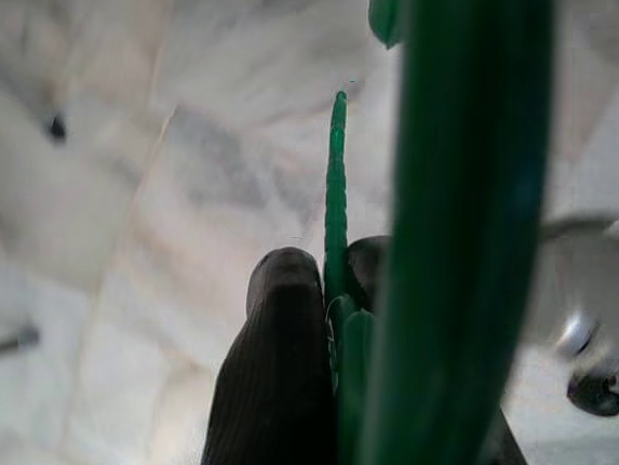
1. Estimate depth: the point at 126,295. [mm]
722 mm
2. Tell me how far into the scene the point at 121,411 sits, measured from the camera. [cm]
74.5 cm
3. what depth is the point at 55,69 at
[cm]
76.1 cm
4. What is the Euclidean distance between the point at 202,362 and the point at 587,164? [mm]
643 mm
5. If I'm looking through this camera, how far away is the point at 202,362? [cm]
70.6 cm
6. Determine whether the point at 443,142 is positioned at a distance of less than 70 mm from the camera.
No
